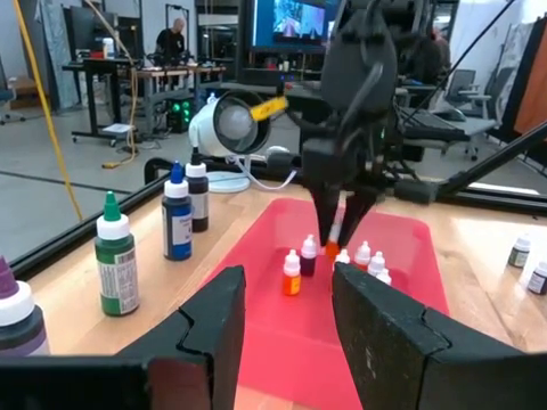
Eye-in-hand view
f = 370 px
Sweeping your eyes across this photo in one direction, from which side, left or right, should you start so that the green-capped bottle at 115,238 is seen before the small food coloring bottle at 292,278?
left

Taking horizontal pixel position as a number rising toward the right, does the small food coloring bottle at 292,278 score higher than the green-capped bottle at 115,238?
yes

